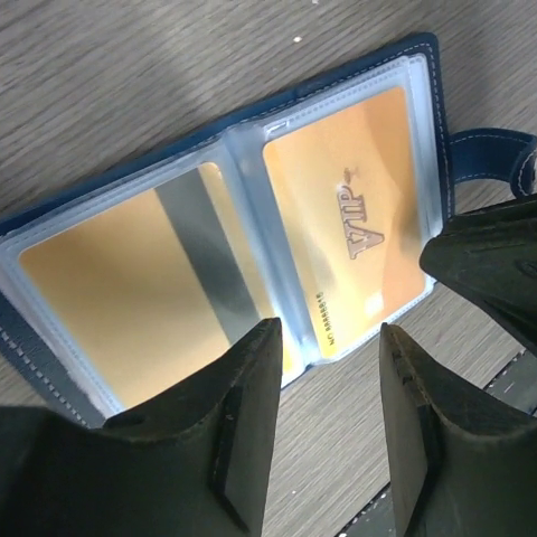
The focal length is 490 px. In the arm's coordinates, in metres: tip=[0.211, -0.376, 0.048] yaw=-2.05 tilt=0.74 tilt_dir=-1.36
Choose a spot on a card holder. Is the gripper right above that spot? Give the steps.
Card holder: pixel (272, 220)
Going straight down, the gripper lands at: (294, 305)
Gap right in the image ~ -0.007 m
Gap up in the image ~ 0.031 m
Image right, in the arm's axes = (cos(yaw), sin(yaw)) = (cos(-2.05), sin(-2.05)) = (-0.461, -0.887)
Image up, in the arm's axes = (-sin(yaw), cos(yaw)) = (0.887, -0.461)
Move = gap right * image right + gap up * image up = -0.007 * (-0.461, -0.887) + 0.031 * (0.887, -0.461) = (0.031, -0.008) m
Goal = tip + move = (0.211, -0.376) + (0.031, -0.008) = (0.242, -0.384) m
Distance to move = sqrt(0.031**2 + (-0.008)**2) = 0.032 m
Lined up (within 0.02 m)? 0.032 >= 0.02, so no
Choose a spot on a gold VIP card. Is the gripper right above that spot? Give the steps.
Gold VIP card: pixel (143, 276)
Going straight down, the gripper lands at: (294, 305)
Gap right in the image ~ -0.046 m
Gap up in the image ~ 0.023 m
Image right, in the arm's axes = (cos(yaw), sin(yaw)) = (cos(-2.05), sin(-2.05)) = (-0.461, -0.887)
Image up, in the arm's axes = (-sin(yaw), cos(yaw)) = (0.887, -0.461)
Move = gap right * image right + gap up * image up = -0.046 * (-0.461, -0.887) + 0.023 * (0.887, -0.461) = (0.042, 0.030) m
Goal = tip + move = (0.211, -0.376) + (0.042, 0.030) = (0.253, -0.346) m
Distance to move = sqrt(0.042**2 + 0.030**2) = 0.052 m
Lined up (within 0.02 m)? 0.052 >= 0.02, so no
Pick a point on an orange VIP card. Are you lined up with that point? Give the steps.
Orange VIP card: pixel (341, 172)
Going straight down, the gripper lands at: (294, 305)
Gap right in the image ~ 0.018 m
Gap up in the image ~ 0.043 m
Image right, in the arm's axes = (cos(yaw), sin(yaw)) = (cos(-2.05), sin(-2.05)) = (-0.461, -0.887)
Image up, in the arm's axes = (-sin(yaw), cos(yaw)) = (0.887, -0.461)
Move = gap right * image right + gap up * image up = 0.018 * (-0.461, -0.887) + 0.043 * (0.887, -0.461) = (0.030, -0.036) m
Goal = tip + move = (0.211, -0.376) + (0.030, -0.036) = (0.241, -0.412) m
Distance to move = sqrt(0.030**2 + (-0.036)**2) = 0.047 m
Lined up (within 0.02 m)? 0.047 >= 0.02, so no
